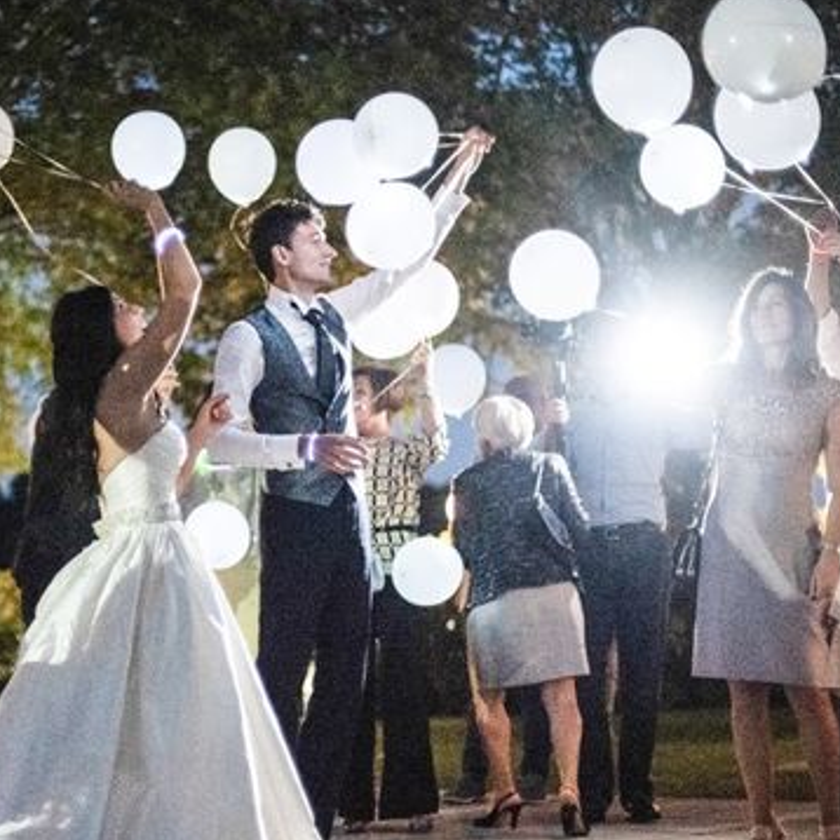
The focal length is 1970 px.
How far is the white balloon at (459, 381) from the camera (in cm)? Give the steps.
Endpoints: (458, 343), (458, 418)
Real size ~ 39.2 cm
Apparent size = 418 - 343 = 75 px
Distance from the camera = focal length * real size / apparent size = 1970 * 39.2 / 75 = 1029.7 cm
